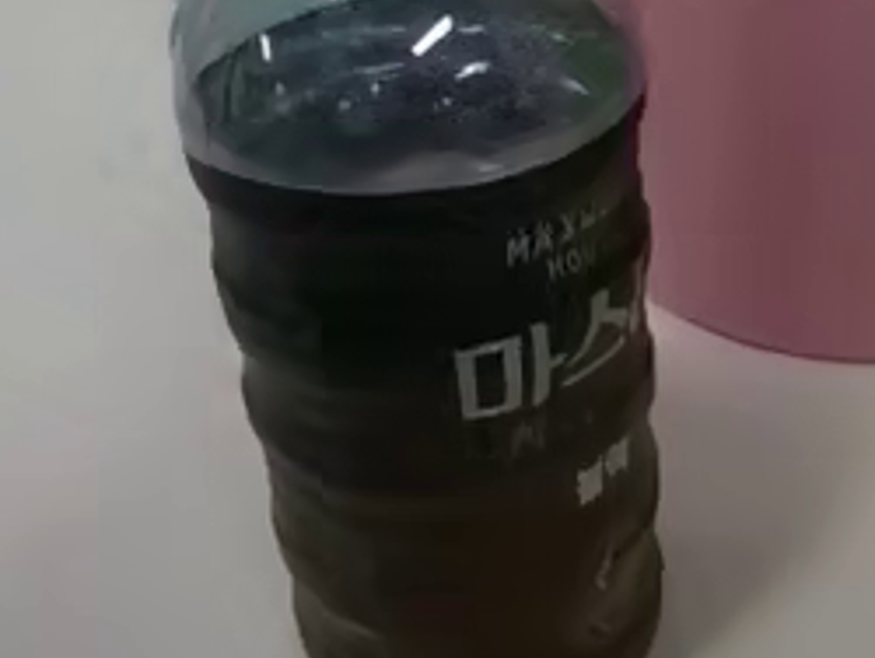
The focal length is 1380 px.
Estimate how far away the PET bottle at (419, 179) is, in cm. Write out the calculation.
Actual size ≈ 6.2 cm
Edge pixels: (210, 229), (639, 128)
Apparent size = sqrt((639 - 210)^2 + (229 - 128)^2) = 441 px
Distance = focal length * actual size / apparent size = 1380 * 6.2 / 441 = 19.4 cm
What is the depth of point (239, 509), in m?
0.304
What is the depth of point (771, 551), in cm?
27.6
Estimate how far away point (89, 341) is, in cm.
36.5
